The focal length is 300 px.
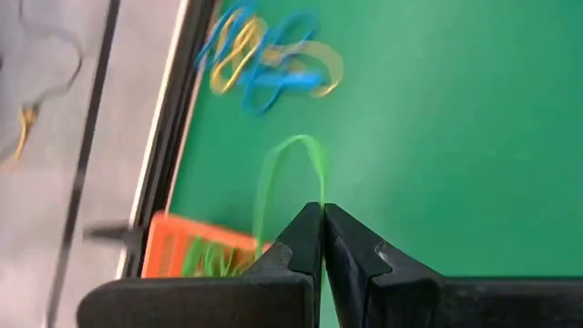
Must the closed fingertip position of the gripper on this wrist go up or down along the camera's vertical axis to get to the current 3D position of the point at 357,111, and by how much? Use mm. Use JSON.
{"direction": "up", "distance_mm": 67}

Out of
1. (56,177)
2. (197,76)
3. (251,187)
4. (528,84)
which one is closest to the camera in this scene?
(528,84)

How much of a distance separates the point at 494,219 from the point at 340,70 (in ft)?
0.559

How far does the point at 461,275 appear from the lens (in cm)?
22.1

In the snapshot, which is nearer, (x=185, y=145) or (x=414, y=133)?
(x=414, y=133)

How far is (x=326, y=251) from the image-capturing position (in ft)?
0.300

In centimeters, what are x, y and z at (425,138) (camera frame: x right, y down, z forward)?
(10.5, -2.2, 23.5)

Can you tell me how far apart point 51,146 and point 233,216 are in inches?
72.03

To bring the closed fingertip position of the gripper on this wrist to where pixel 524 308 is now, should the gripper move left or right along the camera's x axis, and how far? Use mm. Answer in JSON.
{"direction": "right", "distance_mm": 18}

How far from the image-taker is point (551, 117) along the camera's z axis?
0.685 ft

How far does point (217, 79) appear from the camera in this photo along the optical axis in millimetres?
300

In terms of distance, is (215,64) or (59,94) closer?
(215,64)

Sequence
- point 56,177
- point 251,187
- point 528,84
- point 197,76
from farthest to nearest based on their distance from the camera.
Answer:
1. point 56,177
2. point 197,76
3. point 251,187
4. point 528,84

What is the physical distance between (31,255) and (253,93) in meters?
2.006

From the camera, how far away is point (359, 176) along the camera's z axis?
0.251m

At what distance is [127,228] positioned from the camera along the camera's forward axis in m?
0.308

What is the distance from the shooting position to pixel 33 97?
1.656m

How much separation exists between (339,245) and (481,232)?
192 mm

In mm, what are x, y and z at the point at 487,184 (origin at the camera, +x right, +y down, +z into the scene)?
(145, 13, 219)

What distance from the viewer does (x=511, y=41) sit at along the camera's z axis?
220 millimetres

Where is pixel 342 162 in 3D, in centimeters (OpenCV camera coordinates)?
(4.2, -0.4, 25.6)

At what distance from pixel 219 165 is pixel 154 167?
0.070m

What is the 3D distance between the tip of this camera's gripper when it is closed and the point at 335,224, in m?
0.025

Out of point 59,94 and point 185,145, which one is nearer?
point 185,145

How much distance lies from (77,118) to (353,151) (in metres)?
1.759

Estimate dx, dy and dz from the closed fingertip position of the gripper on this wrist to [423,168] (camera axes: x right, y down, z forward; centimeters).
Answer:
(9.3, -1.8, 12.5)

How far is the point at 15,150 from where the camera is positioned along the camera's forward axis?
5.550 ft
